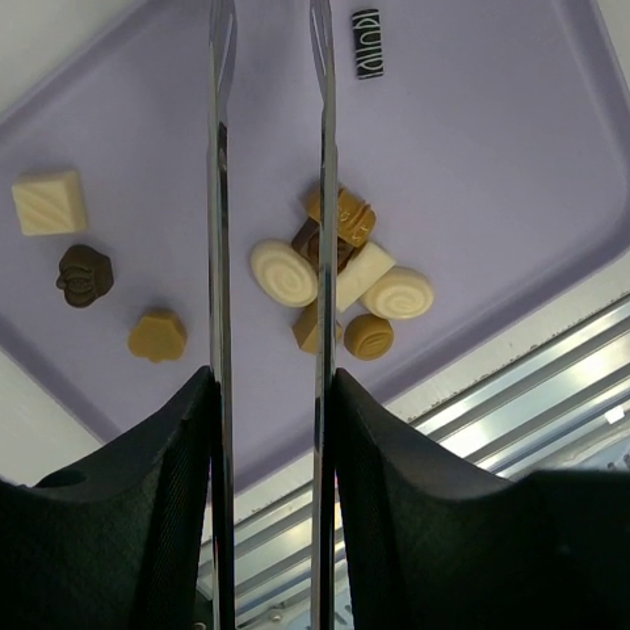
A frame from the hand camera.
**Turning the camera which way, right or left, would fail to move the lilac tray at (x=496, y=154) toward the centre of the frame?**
left

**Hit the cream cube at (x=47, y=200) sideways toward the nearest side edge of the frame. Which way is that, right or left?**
left

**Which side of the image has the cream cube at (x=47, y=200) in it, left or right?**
left

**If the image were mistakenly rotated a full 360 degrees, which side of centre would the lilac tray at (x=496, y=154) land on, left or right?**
right

